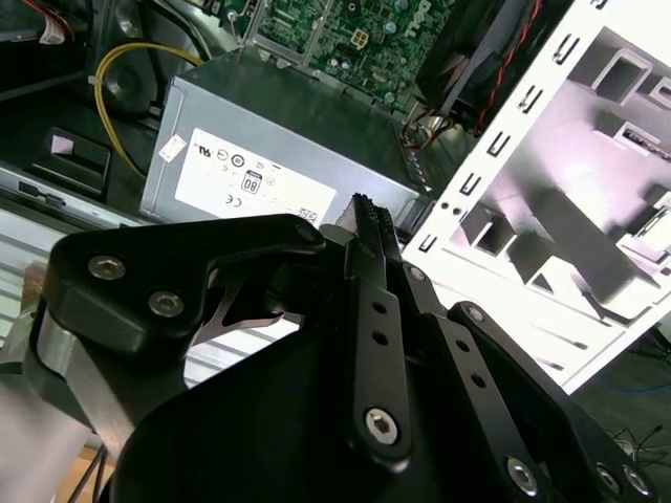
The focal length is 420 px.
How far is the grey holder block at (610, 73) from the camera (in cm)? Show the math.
Actual size: about 3.8 cm
Opposite edges: (598, 95), (625, 48)
Size in pixels = sqrt((625 - 598)^2 + (95 - 48)^2) = 54 px
Depth = focal length * actual size / size in pixels = 420 * 3.8 / 54 = 29.6 cm
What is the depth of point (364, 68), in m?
0.32
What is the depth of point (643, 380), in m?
1.71
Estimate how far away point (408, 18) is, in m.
0.30
